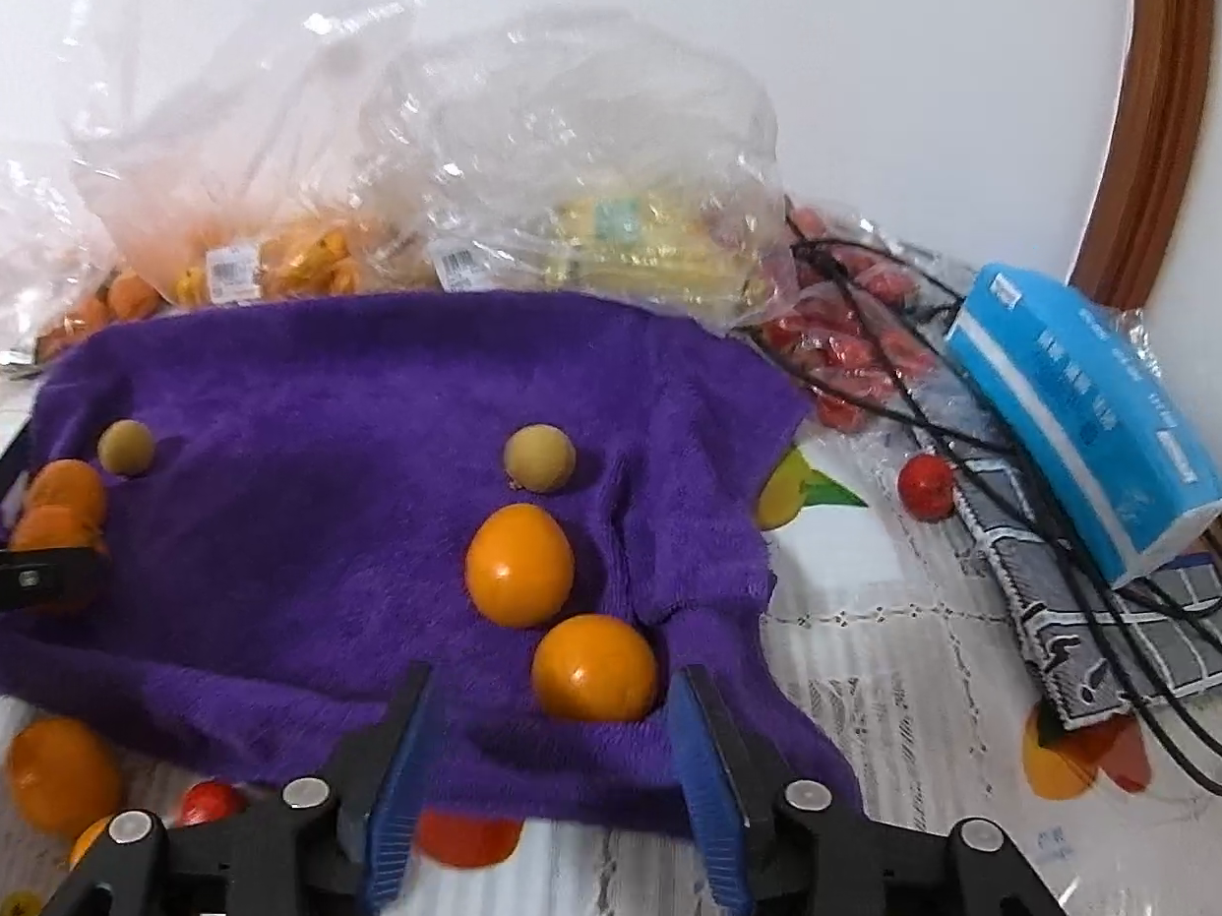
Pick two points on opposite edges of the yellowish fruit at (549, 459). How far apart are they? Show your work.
Real size ≈ 2.6 cm
Edge pixels: (503, 459), (576, 459)
Size in pixels = 576 - 503 = 73 px
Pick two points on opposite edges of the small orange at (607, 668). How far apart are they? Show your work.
Real size ≈ 3.3 cm
Edge pixels: (531, 668), (657, 668)
Size in pixels = 657 - 531 = 126 px
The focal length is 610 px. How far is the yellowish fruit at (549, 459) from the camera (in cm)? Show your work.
Distance from the camera = focal length × real size / size in pixels = 610 × 2.6 / 73 = 21.7 cm
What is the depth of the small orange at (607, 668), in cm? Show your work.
Distance from the camera = focal length × real size / size in pixels = 610 × 3.3 / 126 = 16.0 cm
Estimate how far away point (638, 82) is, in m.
0.171
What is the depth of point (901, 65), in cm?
27.3
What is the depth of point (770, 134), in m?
0.171
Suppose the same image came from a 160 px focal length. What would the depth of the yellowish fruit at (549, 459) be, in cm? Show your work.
Distance from the camera = focal length × real size / size in pixels = 160 × 2.6 / 73 = 5.7 cm
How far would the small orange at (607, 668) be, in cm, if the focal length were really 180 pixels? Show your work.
Distance from the camera = focal length × real size / size in pixels = 180 × 3.3 / 126 = 4.7 cm
